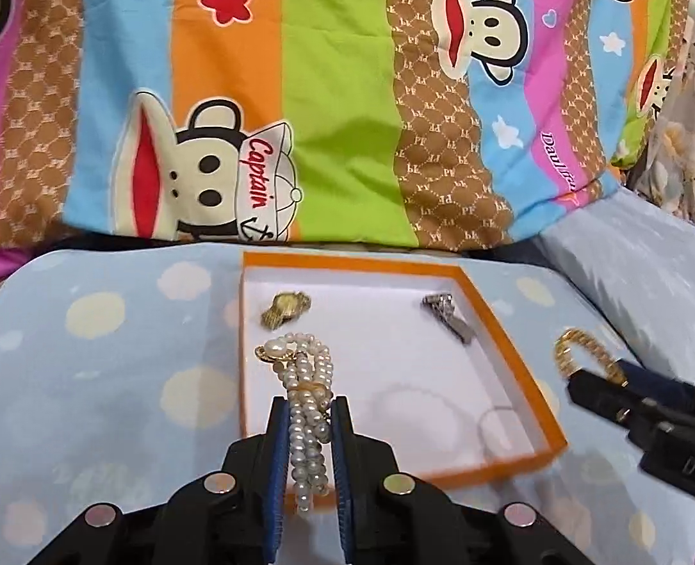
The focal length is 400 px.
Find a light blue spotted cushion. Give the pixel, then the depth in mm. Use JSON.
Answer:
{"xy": [85, 402], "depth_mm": 203}

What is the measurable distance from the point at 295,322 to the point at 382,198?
248mm

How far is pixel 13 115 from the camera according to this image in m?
0.31

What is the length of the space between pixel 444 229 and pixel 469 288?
0.17 m

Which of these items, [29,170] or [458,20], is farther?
[458,20]

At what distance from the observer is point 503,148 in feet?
1.79

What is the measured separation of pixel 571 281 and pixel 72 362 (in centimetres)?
55.8

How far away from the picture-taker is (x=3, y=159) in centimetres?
31.5

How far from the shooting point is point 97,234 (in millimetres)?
364

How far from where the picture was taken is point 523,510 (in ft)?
0.21

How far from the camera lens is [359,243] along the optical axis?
46.8cm

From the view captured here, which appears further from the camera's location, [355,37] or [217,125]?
[355,37]

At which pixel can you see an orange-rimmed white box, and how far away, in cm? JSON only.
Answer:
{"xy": [514, 364], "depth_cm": 28.5}

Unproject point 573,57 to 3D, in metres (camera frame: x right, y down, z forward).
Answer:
(0.466, -0.455, 0.603)

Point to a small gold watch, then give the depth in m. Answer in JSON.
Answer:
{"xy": [285, 307], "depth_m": 0.298}

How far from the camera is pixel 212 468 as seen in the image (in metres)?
0.20

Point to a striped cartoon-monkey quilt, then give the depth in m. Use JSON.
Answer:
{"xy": [309, 50], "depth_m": 0.418}

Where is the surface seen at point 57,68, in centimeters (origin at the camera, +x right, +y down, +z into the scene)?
(-32.7, -26.1, 31.6)

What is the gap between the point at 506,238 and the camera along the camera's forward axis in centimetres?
49.5

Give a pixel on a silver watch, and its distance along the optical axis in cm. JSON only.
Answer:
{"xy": [450, 316], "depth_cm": 34.2}

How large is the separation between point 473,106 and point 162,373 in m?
0.54

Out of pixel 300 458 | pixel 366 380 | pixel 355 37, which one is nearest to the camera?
pixel 300 458

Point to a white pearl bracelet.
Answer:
(306, 402)
